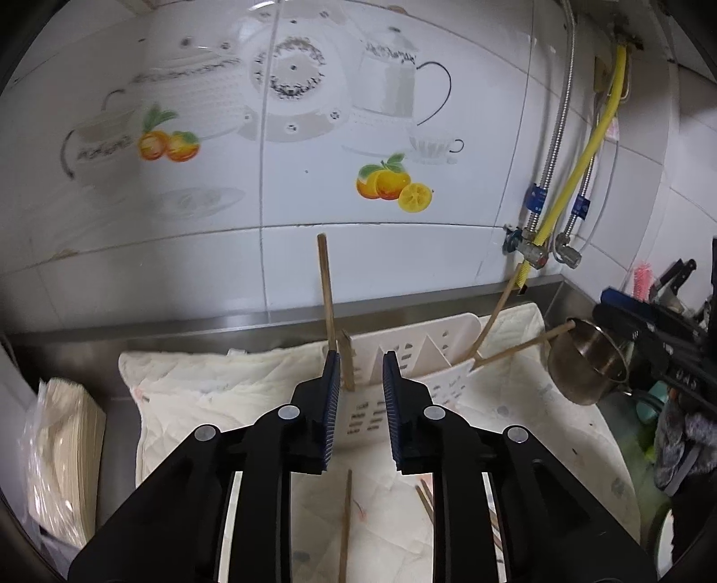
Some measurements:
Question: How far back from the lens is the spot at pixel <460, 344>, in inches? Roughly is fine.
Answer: 13 inches

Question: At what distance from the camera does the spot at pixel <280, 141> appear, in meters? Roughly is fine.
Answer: 0.22 meters

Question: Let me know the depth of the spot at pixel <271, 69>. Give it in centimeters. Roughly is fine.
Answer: 18 centimeters

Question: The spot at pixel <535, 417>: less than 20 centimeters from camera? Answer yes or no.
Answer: no

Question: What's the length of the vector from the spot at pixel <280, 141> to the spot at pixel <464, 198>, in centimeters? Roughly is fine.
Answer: 24 centimeters

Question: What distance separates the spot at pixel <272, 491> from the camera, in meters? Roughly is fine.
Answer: 0.05 meters

